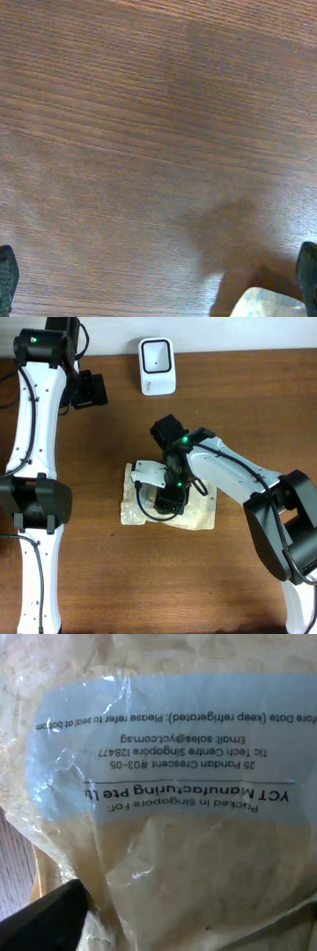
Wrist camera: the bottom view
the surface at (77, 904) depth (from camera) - 9 cm
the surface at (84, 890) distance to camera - 10 cm
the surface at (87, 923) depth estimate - 10 cm
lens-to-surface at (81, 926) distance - 10 cm
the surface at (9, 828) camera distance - 12 cm
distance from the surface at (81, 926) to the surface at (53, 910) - 2 cm
